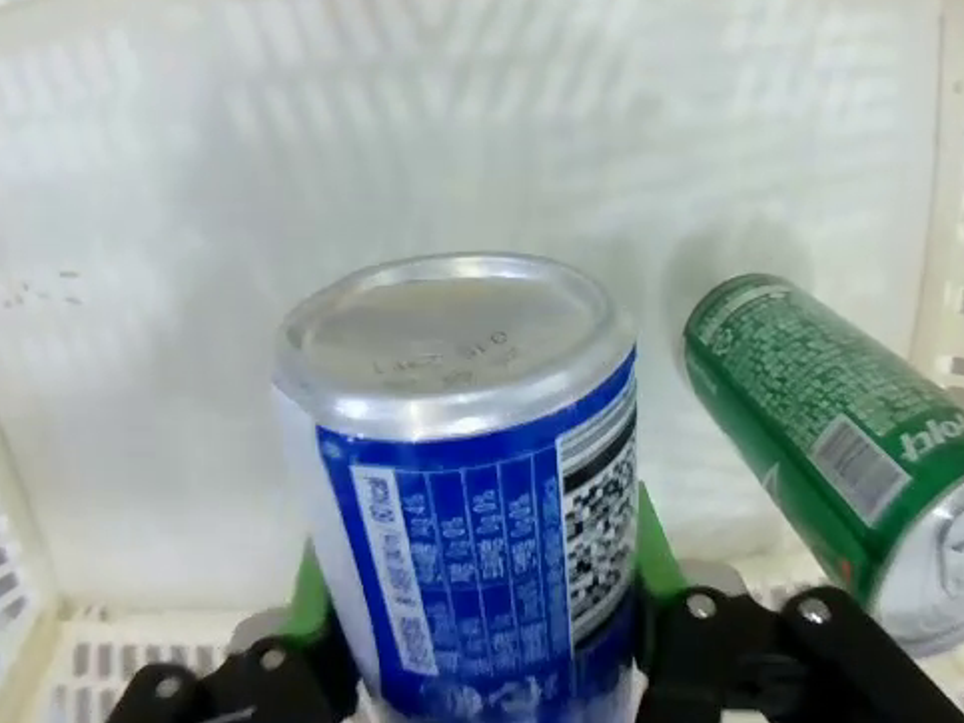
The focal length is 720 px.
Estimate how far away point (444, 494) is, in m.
0.089
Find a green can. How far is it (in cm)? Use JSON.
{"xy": [807, 392], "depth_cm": 17.2}
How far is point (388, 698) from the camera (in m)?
0.106
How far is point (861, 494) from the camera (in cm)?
13.9
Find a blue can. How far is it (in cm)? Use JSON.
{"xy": [470, 532], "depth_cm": 9.2}
